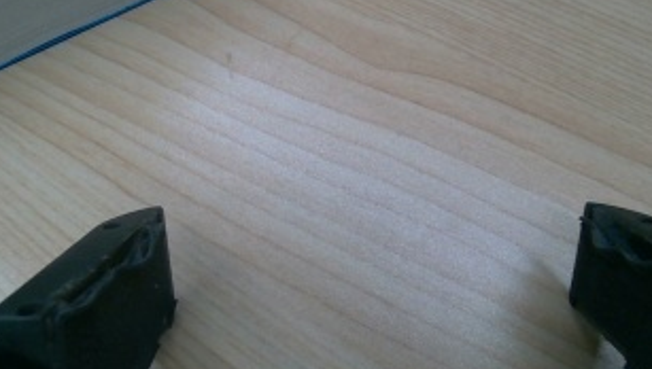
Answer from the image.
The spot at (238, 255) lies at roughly 0.11 m from the camera.
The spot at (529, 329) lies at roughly 0.10 m from the camera.
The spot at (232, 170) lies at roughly 0.12 m from the camera.
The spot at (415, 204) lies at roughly 0.11 m from the camera.
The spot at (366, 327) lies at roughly 0.10 m from the camera.
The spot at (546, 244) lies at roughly 0.11 m from the camera.
